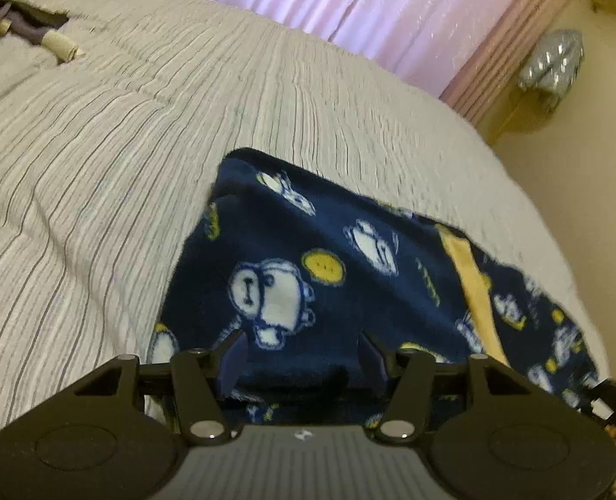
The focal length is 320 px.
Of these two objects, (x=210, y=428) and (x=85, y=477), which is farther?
(x=210, y=428)

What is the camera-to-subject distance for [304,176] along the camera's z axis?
285 mm

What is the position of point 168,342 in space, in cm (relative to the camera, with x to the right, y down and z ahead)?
(-7.7, 5.1, 16.5)

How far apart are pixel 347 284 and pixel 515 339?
267 millimetres

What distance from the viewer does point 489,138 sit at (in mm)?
1913

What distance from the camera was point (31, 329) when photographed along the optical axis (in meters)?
0.137

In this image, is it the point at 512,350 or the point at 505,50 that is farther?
the point at 505,50

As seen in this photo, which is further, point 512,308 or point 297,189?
point 512,308

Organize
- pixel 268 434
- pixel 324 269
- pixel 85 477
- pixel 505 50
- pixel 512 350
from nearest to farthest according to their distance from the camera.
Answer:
pixel 85 477
pixel 268 434
pixel 324 269
pixel 512 350
pixel 505 50

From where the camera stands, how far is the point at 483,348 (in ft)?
0.839

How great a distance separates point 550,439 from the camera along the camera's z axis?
46 millimetres

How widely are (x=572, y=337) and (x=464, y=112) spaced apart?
70.22 inches

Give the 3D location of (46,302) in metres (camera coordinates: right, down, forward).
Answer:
(-0.161, 0.030, 0.153)

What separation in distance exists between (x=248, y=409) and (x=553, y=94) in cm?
227.3

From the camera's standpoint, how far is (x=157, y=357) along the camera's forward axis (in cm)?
16.2

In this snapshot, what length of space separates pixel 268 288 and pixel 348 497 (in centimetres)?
15.8

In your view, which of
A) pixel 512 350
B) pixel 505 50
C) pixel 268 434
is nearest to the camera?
pixel 268 434

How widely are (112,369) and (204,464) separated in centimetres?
5.1

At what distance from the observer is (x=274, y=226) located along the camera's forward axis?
22.3 cm

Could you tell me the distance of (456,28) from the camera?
4.676 feet

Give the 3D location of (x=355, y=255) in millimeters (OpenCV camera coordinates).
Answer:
(35, 4, 244)

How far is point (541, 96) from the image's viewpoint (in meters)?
1.531

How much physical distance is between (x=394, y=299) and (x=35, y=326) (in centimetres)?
24.7
